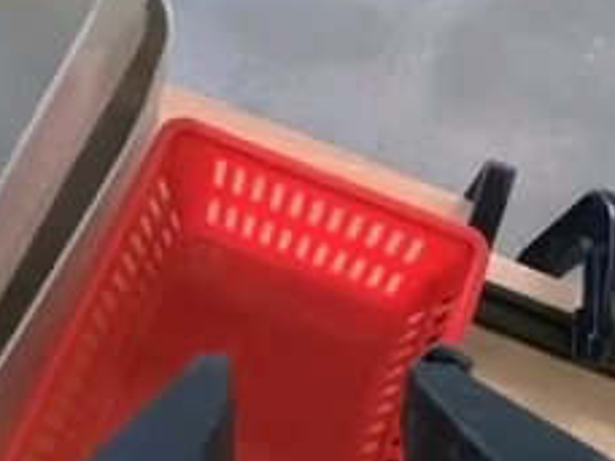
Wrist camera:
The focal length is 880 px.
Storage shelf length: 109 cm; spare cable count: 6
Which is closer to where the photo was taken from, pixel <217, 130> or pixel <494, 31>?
Pixel <217, 130>.
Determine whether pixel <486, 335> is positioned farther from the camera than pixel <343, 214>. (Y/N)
Y.
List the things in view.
Red basket, gripper fingers, black parts, pale curved-edged object, tan surface, grey surface
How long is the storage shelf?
The storage shelf is 109 cm long.
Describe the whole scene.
A red plastic basket with rows of slots in its sides sits on a light tan surface, with a grey surface beyond it. A pale, curved-edged object runs along the left side, and black parts are on the right. Blurry dark gripper fingers show at the bottom edge.
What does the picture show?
It shows a red slotted plastic basket seen from above, with dark gripper fingers in the foreground.
